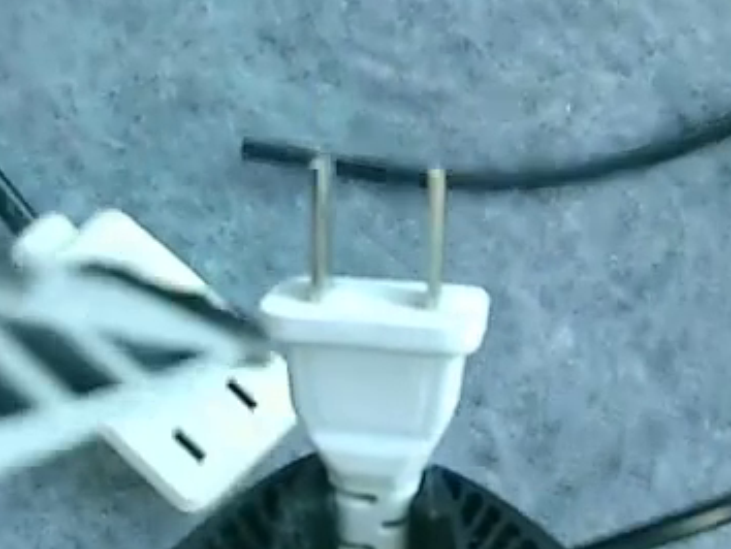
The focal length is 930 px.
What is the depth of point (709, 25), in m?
0.185
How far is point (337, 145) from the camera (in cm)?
17.7
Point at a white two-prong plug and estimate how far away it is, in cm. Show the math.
Position in the image: (374, 349)
Edges: (276, 343), (457, 401)
Apparent size = √((457 − 276)² + (401 − 343)²) = 190 px
True size ≈ 2.1 cm
Distance from the camera = focal length × true size / apparent size = 930 × 2.1 / 190 = 10.3 cm
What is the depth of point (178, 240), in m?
0.173
